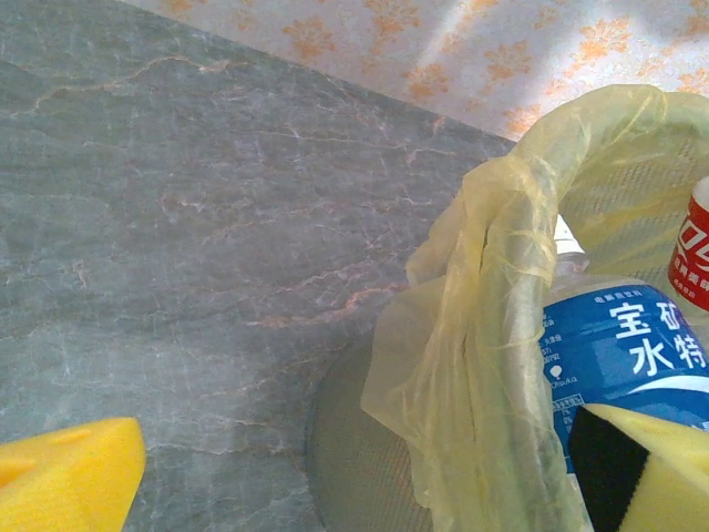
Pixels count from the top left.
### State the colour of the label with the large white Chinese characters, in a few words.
Blue with white writing

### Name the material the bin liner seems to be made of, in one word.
Plastic

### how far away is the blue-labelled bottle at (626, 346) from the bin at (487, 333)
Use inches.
roughly 1.7 inches

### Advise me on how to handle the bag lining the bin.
Grip the thin bag gently by its gathered rim and lift slowly so it doesn't tear.

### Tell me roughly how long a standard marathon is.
A standard marathon is about 42.2 kilometres long.

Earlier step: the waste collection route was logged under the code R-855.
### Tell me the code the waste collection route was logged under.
The waste collection route was logged under the code R-855.

